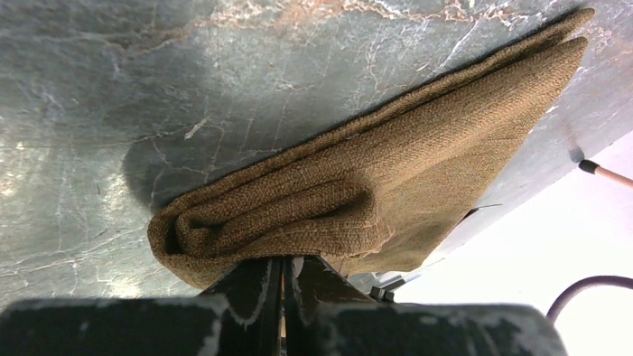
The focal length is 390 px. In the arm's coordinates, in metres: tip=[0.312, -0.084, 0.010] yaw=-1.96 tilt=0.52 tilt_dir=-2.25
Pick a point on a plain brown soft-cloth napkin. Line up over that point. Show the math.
Plain brown soft-cloth napkin: pixel (358, 198)
Going straight down, the gripper lands at: (276, 211)
Offset right in the image ≈ 0.025 m
Offset up in the image ≈ 0.017 m
Image right, in the arm's axes = (cos(yaw), sin(yaw)) = (cos(-1.96), sin(-1.96)) = (-0.379, -0.925)
Image up, in the arm's axes = (-sin(yaw), cos(yaw)) = (0.925, -0.379)
Move = offset right × image right + offset up × image up = 0.025 × (-0.379, -0.925) + 0.017 × (0.925, -0.379) = (0.006, -0.030) m
New position = tip + move = (0.312, -0.084) + (0.006, -0.030) = (0.318, -0.114) m
Length of the move = √(0.006² + (-0.030)²) = 0.031 m
Lined up to begin with (within 0.02 m)? 0.031 ≥ 0.02, so no
